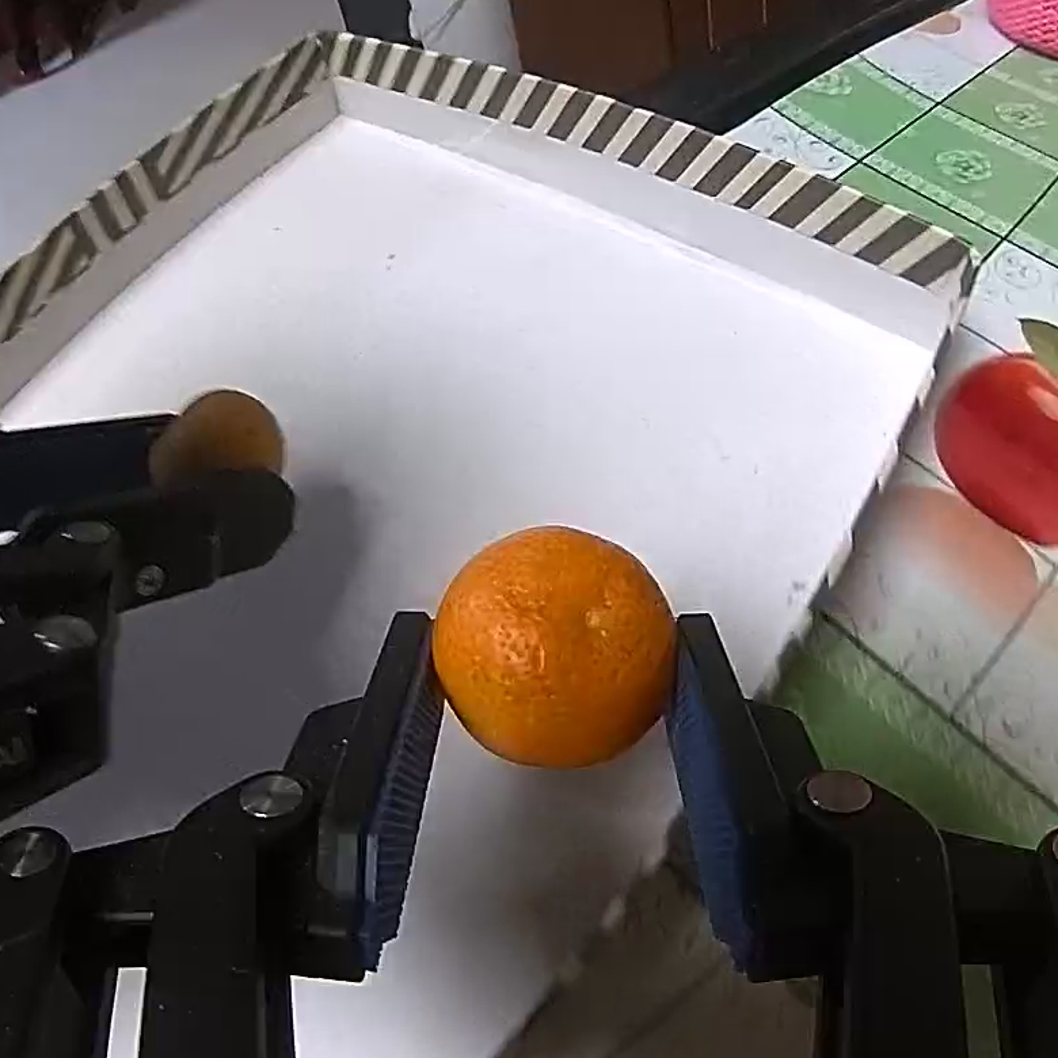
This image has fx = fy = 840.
The breadth of the orange at [551, 630] is about 32mm.
The depth of the orange at [551, 630] is 102mm.
